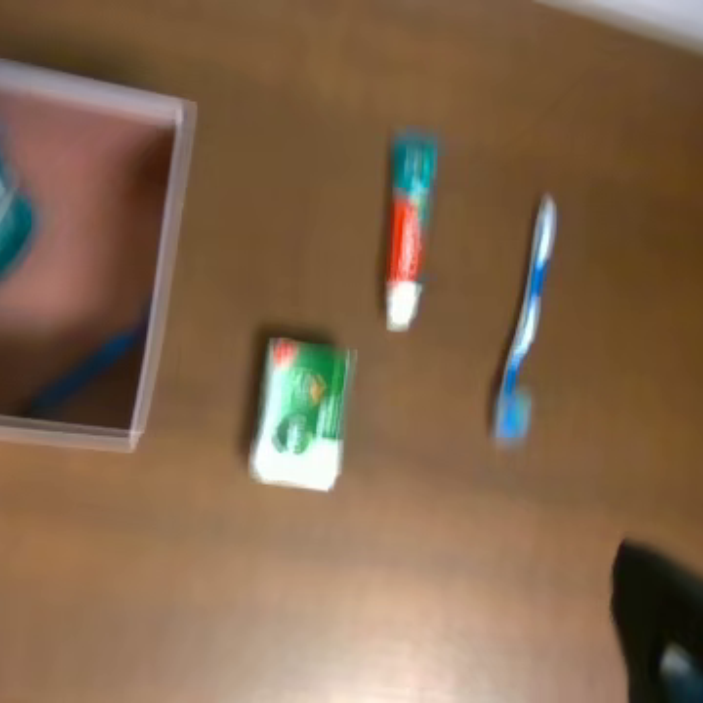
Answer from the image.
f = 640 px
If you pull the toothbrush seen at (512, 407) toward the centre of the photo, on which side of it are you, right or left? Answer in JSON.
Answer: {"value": "left"}
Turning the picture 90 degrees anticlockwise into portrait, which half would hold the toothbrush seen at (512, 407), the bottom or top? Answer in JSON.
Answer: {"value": "top"}
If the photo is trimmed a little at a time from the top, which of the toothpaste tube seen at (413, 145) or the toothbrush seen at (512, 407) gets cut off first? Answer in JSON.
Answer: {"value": "the toothpaste tube"}
